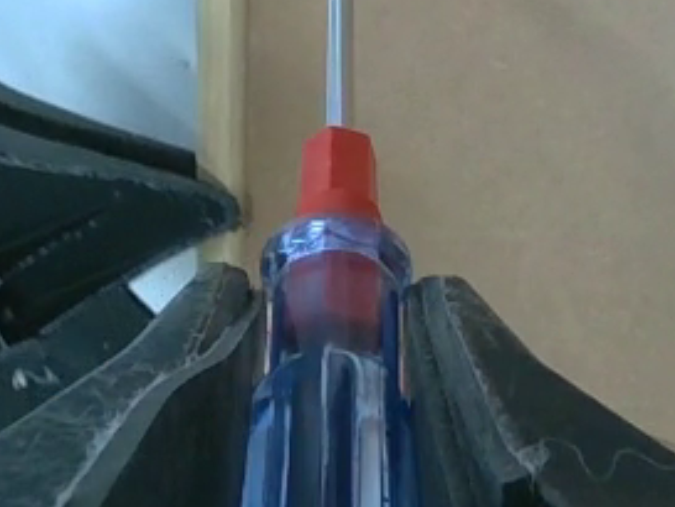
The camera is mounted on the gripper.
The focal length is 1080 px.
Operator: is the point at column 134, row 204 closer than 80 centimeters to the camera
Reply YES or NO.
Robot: YES.
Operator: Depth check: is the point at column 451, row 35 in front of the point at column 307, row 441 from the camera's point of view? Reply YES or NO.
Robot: NO.
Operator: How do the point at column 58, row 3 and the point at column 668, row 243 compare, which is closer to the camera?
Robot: Closer: the point at column 668, row 243
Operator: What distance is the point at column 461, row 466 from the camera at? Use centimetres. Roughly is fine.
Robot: Depth: 8 centimeters.
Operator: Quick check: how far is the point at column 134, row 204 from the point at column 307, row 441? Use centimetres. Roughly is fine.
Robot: approx 21 centimeters
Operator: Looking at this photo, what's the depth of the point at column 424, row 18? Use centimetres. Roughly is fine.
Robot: About 28 centimeters.
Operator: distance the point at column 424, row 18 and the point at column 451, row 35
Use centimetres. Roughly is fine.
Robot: Roughly 1 centimeter.
